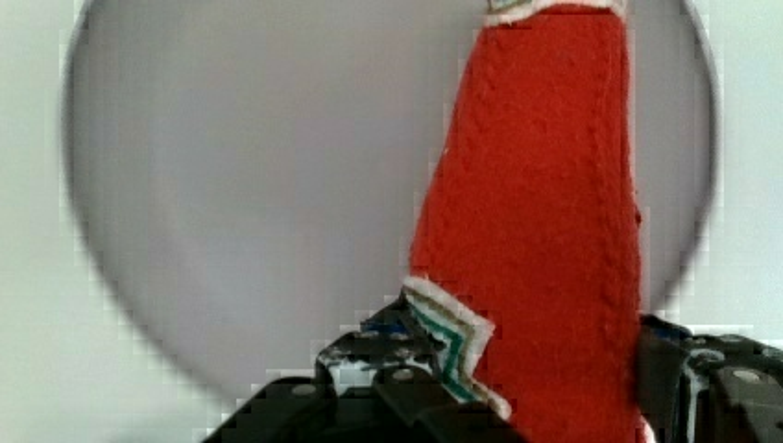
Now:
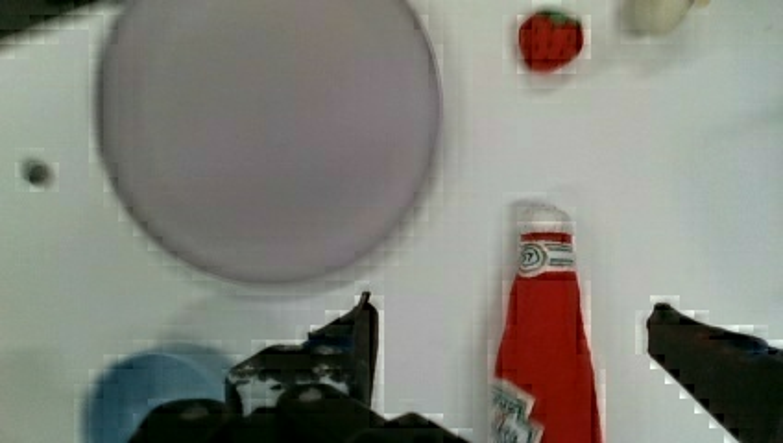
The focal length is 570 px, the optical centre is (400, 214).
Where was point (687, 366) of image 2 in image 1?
on the gripper
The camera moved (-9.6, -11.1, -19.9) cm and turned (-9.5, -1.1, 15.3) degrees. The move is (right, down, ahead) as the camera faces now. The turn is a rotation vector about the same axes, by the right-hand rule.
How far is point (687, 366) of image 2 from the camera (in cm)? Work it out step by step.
Match in image 1: it moves with the camera, so can't triangulate
Estimated depth ≈ 15.1 cm
